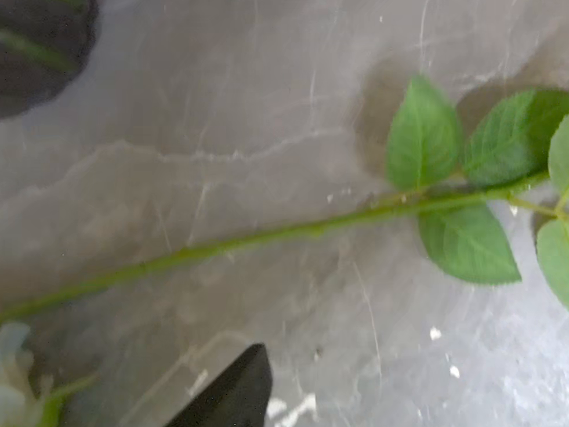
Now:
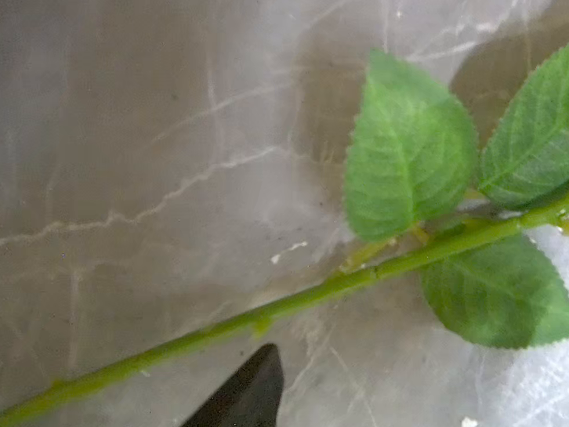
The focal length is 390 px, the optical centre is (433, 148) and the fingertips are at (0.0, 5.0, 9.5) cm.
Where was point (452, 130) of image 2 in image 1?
[449, 123]
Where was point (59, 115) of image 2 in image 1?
[220, 88]
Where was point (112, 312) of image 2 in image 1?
[221, 215]
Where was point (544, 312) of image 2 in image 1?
[494, 261]
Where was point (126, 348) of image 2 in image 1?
[225, 238]
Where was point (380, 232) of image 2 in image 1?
[399, 180]
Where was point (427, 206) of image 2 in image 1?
[428, 171]
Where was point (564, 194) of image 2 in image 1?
[514, 183]
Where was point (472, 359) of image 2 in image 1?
[444, 287]
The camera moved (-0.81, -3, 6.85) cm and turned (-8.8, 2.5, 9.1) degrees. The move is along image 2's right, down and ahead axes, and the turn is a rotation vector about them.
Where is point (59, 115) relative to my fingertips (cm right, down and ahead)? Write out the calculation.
In image 1: (220, 88)
Lens distortion: small
Without the rotation = (220, 88) rotated by (8.8, -2.5, -9.1) degrees = (178, 61)
Parallax in x = 178 - 59 = 119 px
Pixels from centre = 178 - 433 = -255 px
Depth = (focal length * move right - pixels from centre * move ahead) / parallax = (390 * (-0.81) - (-255) * 6.85) / 119 = (-315.9 - (-1746.75)) / 119 = 1430.85 / 119 = 12.0 cm
Right of the camera = (x - centre x) * depth / focal length = (59 - 433) * 12.0 / 390 = -11.5 cm
Down from the camera = (y - centre y) * depth / focal length = (115 - 148) * 12.0 / 390 = -1.0 cm
From the fingertips = (right, down, depth) - fingertips = (-11.5, -1.0, 12.0) - (0.0, 5.0, 9.5) = (-11.5, -6.0, 2.5) cm
Between the fingers? no
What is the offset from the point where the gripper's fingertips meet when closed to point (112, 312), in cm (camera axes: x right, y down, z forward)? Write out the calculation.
In image 1: (221, 215)
Lens distortion: small
Without the rotation = (221, 215) rotated by (8.8, -2.5, -9.1) degrees = (212, 190)
Parallax in y = 190 - 312 = -122 px
Pixels from centre = 190 - 148 = 42 px
Depth = (focal length * move down - pixels from centre * move ahead) / parallax = (390 * (-3) - 42 * 6.85) / (-122) = (-1170 - 287.7) / (-122) = -1457.7 / (-122) = 11.9 cm
Right of the camera: about -9.8 cm
Down from the camera: about 4.8 cm
From the fingertips = (right, down, depth) - fingertips = (-9.8, 4.8, 11.9) - (0.0, 5.0, 9.5) = (-9.8, -0.2, 2.4) cm
Between the fingers? no
